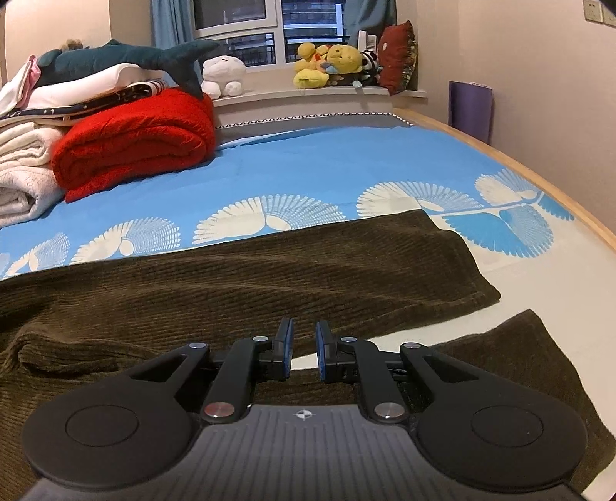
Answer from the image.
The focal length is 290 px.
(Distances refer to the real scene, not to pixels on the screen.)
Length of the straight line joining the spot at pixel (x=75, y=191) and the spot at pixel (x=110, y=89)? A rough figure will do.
35 cm
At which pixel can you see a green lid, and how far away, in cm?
no green lid in this image
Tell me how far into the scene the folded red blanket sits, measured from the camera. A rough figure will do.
70 cm
